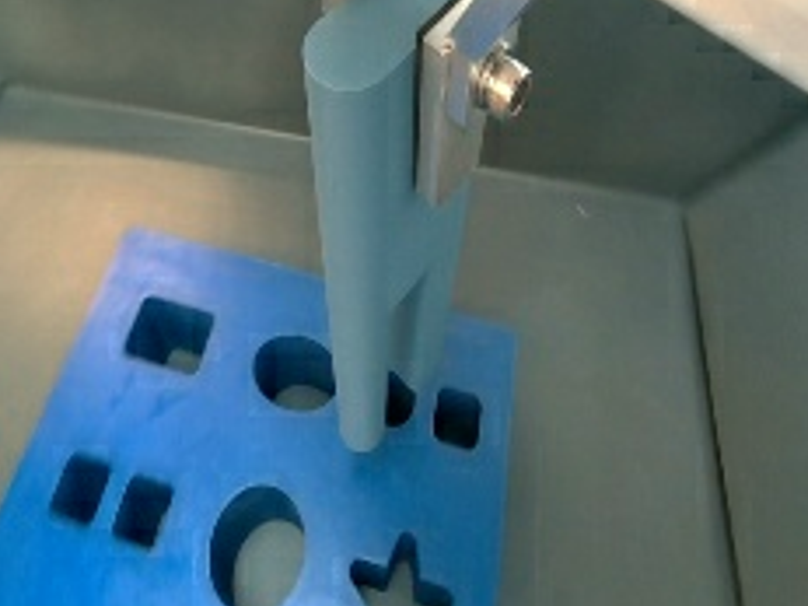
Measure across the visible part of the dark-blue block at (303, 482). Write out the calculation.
Real size ≈ 23.0 cm
Endpoints: (22, 462), (503, 497)
Size in pixels = √((503 - 22)² + (497 - 462)²) = 482 px
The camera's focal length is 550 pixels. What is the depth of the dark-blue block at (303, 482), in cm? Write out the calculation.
Distance = focal length · real size / size in pixels = 550 · 23.0 / 482 = 26.2 cm
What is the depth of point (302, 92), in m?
0.401
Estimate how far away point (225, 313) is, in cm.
29.6
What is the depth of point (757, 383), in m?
0.308
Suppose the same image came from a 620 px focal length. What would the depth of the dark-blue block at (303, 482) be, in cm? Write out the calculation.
Distance = focal length · real size / size in pixels = 620 · 23.0 / 482 = 29.6 cm
